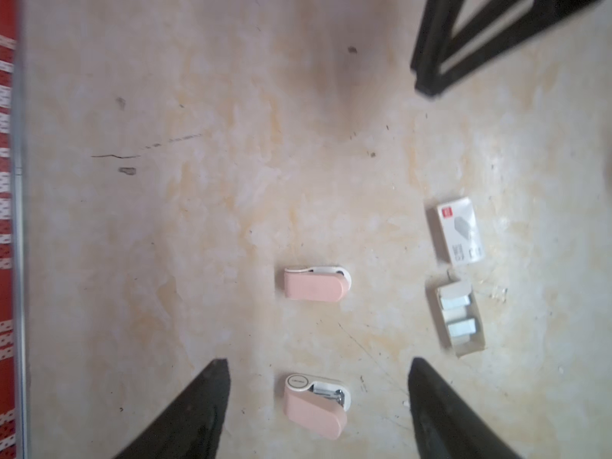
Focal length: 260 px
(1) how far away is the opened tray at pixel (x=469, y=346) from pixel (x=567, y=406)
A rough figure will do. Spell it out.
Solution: Ten centimetres
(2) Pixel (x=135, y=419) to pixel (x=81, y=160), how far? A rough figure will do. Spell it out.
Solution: Thirty centimetres
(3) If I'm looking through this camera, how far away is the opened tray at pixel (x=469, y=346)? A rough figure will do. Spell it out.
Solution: Twenty-four centimetres
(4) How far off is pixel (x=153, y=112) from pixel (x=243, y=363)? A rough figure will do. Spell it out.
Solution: Twenty-nine centimetres
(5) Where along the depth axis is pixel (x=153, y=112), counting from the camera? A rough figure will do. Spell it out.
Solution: Thirty-one centimetres
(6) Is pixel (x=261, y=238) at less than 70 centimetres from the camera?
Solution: Yep
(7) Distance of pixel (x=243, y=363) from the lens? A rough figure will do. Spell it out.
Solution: Twenty-nine centimetres
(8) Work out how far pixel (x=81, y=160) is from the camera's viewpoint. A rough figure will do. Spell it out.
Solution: Thirty-three centimetres
